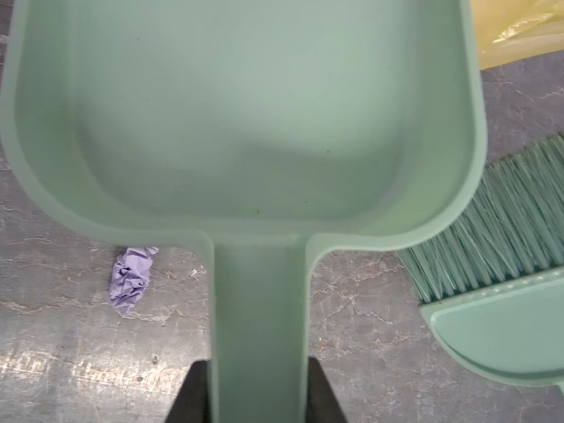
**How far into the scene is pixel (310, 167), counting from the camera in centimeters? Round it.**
The camera is 12 cm from pixel (310, 167).

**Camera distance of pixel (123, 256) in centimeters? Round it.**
21 cm or so.

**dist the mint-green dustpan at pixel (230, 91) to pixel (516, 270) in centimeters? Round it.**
Roughly 19 cm.

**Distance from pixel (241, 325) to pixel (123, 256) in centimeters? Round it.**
Roughly 16 cm in a straight line.

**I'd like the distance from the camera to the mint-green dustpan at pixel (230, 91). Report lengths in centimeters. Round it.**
The depth is 12 cm.

